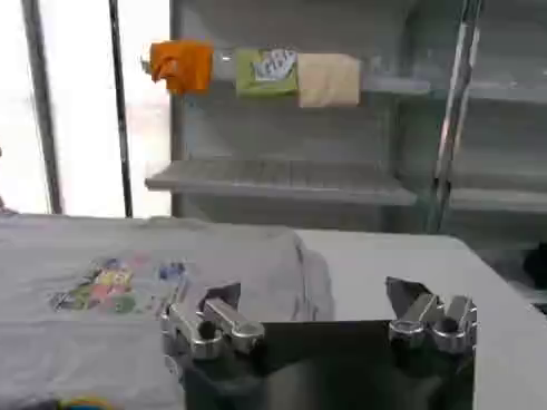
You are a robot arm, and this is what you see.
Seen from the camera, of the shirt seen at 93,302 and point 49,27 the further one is point 49,27.
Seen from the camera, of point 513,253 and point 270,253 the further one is point 513,253.
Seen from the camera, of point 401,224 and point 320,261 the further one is point 401,224.
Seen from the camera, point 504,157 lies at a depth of 1.52 meters.
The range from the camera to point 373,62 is 1.47 meters.
